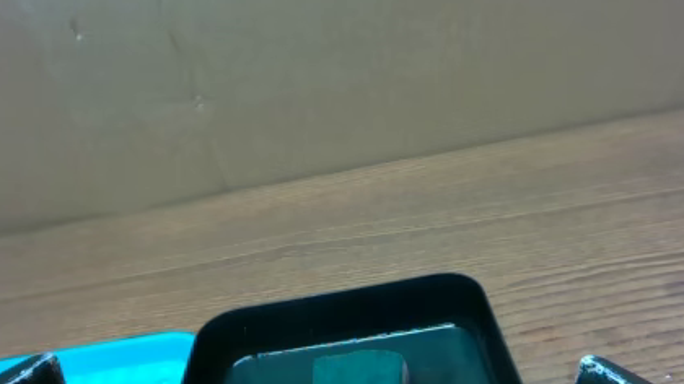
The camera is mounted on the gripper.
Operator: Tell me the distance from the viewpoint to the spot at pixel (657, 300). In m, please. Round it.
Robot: It's 0.35 meters away.
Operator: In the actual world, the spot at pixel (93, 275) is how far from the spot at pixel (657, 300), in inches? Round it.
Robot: Looks like 20 inches.
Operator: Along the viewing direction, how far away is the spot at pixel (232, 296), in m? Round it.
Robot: Approximately 0.45 meters.
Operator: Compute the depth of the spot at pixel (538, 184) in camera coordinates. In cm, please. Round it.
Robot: Roughly 52 centimeters from the viewpoint.
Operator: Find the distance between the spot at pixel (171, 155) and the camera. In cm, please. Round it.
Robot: Its depth is about 63 centimeters.
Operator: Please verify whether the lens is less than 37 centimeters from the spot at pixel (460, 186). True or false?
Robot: false
